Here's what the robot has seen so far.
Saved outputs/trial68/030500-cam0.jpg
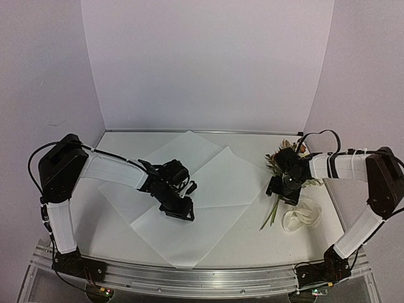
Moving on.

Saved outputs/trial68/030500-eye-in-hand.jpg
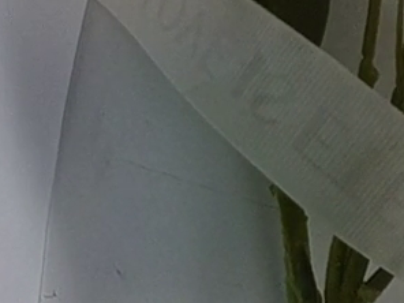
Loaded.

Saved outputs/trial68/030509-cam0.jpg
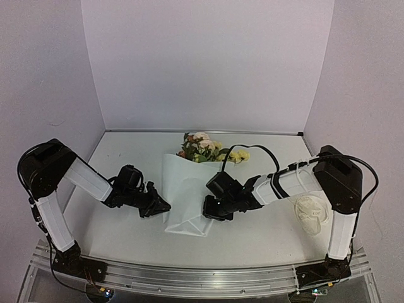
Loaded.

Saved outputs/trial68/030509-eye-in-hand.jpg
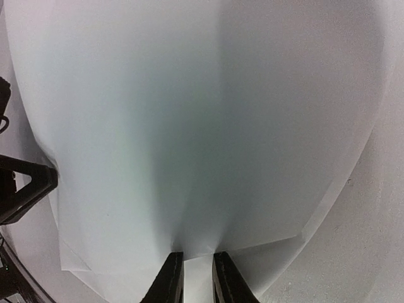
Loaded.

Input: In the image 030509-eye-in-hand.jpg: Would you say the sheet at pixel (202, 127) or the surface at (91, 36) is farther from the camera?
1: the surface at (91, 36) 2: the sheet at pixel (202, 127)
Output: 1: the surface at (91, 36)
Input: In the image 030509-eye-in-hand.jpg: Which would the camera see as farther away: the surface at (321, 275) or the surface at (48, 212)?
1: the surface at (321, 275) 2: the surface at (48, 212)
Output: 2: the surface at (48, 212)
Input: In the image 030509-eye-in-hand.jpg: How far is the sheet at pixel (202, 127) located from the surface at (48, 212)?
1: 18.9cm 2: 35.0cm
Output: 1: 18.9cm
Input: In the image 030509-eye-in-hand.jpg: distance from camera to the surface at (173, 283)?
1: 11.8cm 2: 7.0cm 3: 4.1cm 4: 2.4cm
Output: 2: 7.0cm
